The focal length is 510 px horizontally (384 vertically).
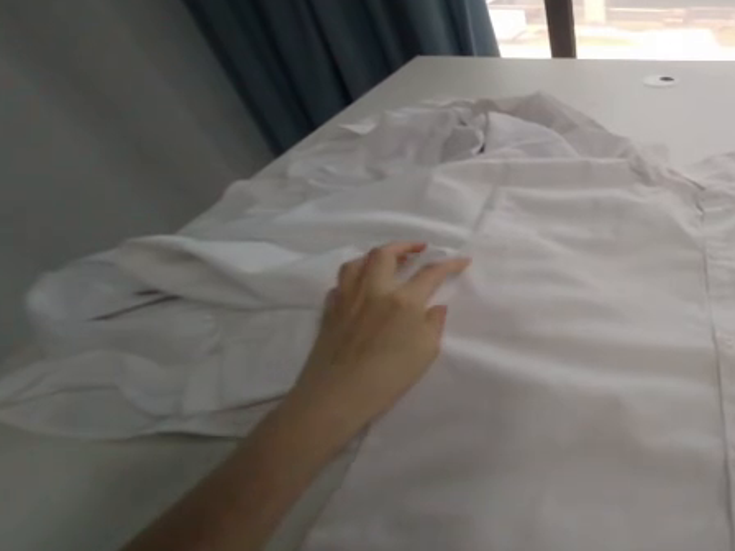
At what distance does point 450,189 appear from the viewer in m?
0.505

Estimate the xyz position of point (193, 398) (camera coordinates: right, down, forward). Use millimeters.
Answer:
(-98, 103, 446)

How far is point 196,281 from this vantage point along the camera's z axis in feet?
1.619

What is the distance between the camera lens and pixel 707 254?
1.314 feet

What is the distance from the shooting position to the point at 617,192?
0.464 metres

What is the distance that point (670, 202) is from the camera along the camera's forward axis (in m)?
0.446

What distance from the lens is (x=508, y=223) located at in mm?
459

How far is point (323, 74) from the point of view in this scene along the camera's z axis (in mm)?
1389

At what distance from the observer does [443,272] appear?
36.5cm

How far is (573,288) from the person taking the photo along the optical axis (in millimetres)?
404
